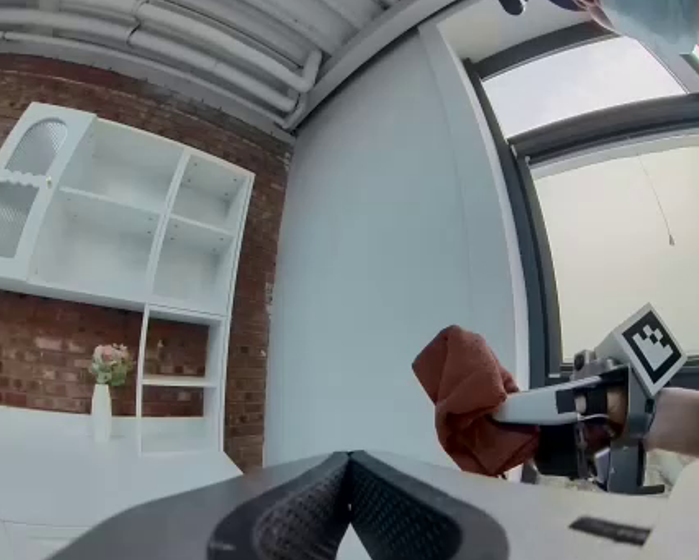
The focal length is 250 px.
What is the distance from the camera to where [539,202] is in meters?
0.74

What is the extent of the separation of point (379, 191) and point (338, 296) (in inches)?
16.84

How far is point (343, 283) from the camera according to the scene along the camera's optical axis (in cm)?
94.3

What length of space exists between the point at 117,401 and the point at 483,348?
1265 millimetres

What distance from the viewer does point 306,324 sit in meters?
1.05

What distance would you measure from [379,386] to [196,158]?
1.14 m

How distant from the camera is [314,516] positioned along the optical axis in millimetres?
61

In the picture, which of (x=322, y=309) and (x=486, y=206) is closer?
(x=486, y=206)

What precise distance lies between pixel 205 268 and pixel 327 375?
2.450 feet

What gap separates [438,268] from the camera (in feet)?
2.21

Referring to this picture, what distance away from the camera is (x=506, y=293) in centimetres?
50.8

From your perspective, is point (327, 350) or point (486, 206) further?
point (327, 350)

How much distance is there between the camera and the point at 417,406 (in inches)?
23.32

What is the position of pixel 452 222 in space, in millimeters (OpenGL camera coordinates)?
(286, 168, -682)

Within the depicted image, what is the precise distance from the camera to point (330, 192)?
1182mm

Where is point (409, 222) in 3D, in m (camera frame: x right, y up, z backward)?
(0.190, 0.187, -0.796)

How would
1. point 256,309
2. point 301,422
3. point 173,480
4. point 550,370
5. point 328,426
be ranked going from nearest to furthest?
1. point 173,480
2. point 550,370
3. point 328,426
4. point 301,422
5. point 256,309

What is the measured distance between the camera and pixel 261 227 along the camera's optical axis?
1418 mm

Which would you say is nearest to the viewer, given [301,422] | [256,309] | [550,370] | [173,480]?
[173,480]

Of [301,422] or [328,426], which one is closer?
[328,426]

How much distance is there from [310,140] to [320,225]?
77.1 centimetres

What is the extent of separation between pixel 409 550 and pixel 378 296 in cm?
75.8

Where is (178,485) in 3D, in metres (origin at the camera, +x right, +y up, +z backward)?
(-0.469, -0.527, -0.435)
